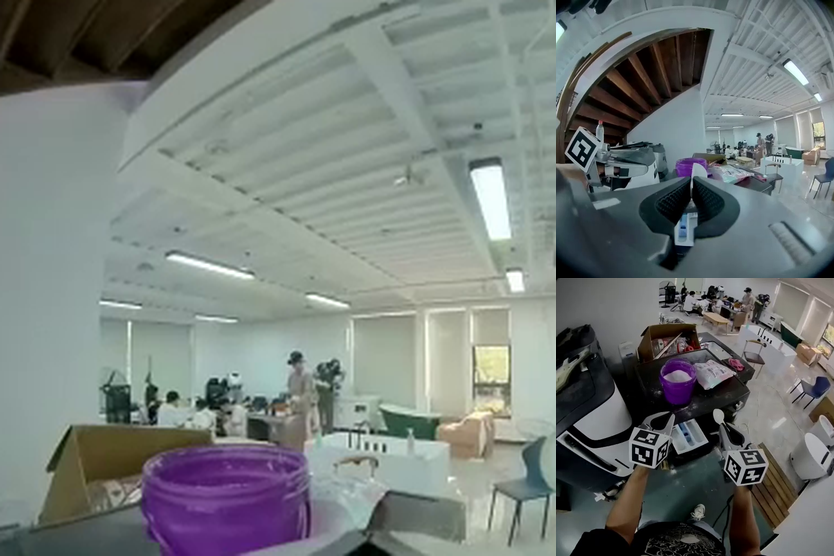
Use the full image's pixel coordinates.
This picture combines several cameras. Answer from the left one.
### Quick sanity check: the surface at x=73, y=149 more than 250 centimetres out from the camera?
Nope.

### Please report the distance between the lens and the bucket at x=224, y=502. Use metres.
0.231 metres.

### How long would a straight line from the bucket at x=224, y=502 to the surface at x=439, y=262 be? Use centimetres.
444.8 centimetres.

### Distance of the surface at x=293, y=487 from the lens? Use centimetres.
26.1 centimetres.

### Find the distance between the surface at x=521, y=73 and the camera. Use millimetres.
1376 millimetres.

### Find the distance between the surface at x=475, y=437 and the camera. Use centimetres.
354.4 centimetres.

